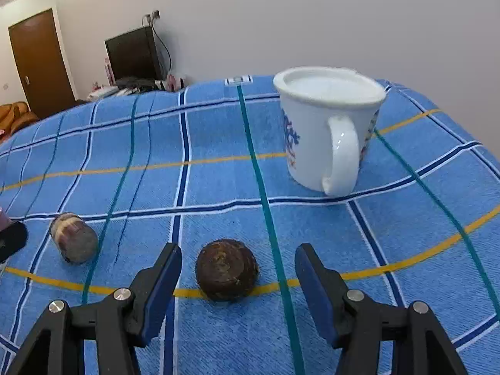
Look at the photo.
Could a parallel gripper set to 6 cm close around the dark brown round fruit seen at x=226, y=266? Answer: Yes.
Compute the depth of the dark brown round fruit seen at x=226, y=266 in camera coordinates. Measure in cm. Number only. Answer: 13.8
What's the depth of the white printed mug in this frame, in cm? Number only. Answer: 15.2
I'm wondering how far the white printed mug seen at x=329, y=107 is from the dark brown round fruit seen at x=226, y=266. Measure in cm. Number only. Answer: 12.7
